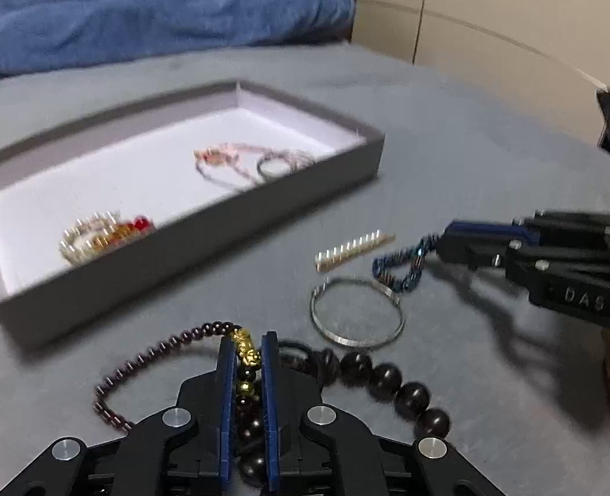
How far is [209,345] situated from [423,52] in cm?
166.0

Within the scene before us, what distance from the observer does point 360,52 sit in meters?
0.93

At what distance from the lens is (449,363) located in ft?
0.53

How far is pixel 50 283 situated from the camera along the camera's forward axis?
11.8 cm

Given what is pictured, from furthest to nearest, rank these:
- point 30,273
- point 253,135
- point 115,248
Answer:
point 253,135
point 30,273
point 115,248

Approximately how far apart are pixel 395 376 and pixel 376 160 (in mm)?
196

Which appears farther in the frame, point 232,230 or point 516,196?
point 516,196

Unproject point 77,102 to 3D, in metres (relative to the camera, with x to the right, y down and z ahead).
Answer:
(-0.311, -0.211, 0.402)

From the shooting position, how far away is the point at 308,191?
9.24 inches

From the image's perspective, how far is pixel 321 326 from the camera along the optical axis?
168mm

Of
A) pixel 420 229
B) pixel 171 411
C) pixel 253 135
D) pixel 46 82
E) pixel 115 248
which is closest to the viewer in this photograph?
pixel 171 411

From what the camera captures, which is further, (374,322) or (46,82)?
(46,82)

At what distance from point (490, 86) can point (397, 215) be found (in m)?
1.31

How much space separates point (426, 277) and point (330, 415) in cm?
15.2

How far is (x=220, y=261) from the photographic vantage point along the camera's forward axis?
0.640ft

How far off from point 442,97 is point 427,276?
0.55 metres

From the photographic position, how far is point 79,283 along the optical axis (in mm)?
130

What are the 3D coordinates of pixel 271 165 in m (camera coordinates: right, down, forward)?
(-0.026, -0.067, 0.285)

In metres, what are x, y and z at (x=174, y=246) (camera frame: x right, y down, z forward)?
(-0.063, -0.001, 0.164)

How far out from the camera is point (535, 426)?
0.438 feet

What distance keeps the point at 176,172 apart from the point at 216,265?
11.0 centimetres

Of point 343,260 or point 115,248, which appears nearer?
point 115,248

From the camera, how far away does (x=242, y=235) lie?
0.20m
